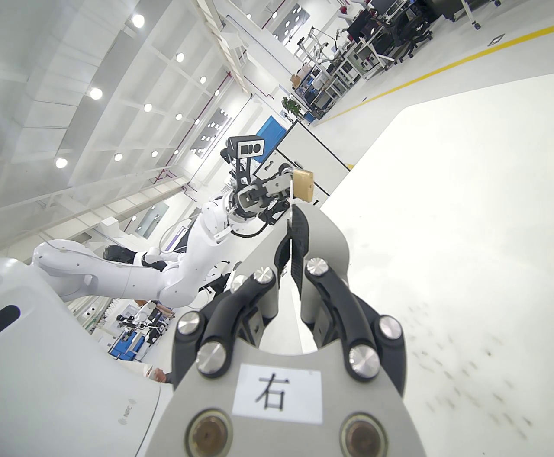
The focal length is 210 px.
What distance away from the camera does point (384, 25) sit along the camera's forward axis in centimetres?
349.5

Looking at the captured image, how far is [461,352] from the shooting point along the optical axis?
7.03 inches

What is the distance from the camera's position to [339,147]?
139.72 inches

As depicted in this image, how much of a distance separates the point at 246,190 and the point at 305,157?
82.02 inches

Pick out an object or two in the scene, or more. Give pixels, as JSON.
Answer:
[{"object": "padlock", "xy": [303, 184]}]

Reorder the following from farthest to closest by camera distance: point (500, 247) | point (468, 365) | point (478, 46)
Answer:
point (478, 46)
point (500, 247)
point (468, 365)

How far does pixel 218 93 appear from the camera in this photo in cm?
589.8

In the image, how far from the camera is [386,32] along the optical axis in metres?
3.575

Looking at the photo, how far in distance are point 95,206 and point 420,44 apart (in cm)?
738.0

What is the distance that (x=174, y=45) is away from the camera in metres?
3.769

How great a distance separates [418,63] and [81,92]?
16.326ft

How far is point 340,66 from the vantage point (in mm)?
5197

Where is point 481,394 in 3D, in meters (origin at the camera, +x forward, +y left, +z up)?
(0.148, -0.163, -0.146)

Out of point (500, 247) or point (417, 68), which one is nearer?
point (500, 247)

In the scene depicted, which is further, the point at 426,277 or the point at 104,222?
the point at 104,222

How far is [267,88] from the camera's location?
6.055 meters

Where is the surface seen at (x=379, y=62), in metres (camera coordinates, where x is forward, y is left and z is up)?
(4.088, -2.007, 3.131)

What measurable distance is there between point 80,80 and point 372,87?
509.2 cm
